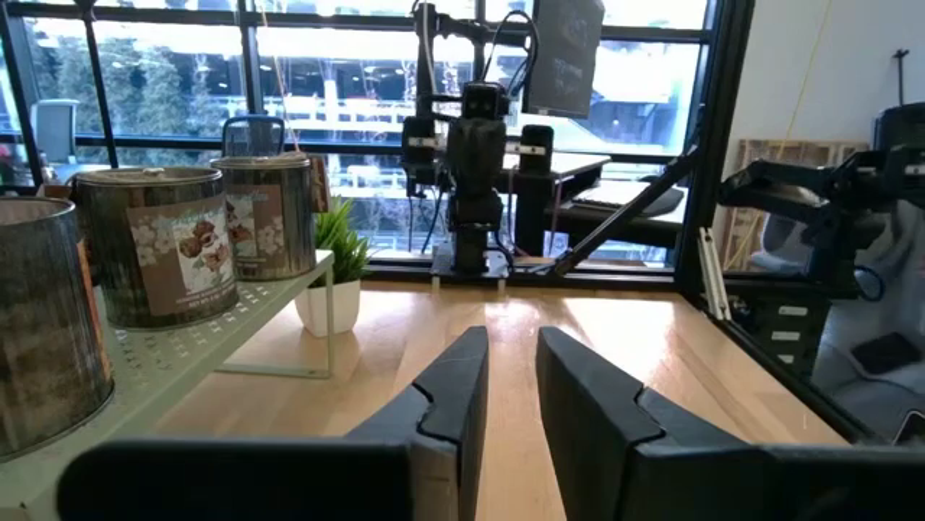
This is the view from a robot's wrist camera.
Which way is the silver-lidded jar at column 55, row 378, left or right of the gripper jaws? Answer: left
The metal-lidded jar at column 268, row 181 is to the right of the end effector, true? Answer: nope
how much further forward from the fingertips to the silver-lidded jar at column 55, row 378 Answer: 0.06 m
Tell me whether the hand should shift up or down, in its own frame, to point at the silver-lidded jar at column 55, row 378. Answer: down
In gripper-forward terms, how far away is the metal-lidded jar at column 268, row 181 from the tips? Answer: 0.26 m
